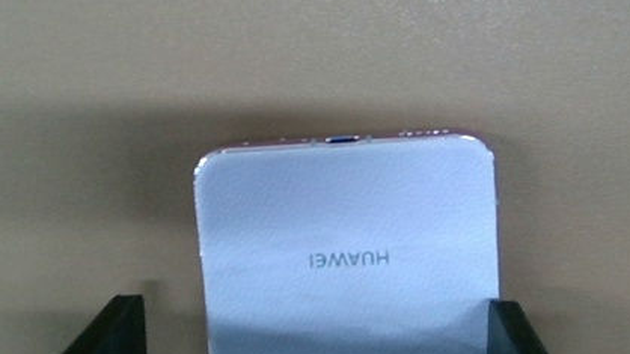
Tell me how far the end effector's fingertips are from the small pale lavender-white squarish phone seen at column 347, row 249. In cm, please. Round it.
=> The fingertips are 4 cm from the small pale lavender-white squarish phone seen at column 347, row 249.
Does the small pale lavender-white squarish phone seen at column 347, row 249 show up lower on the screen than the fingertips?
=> No.
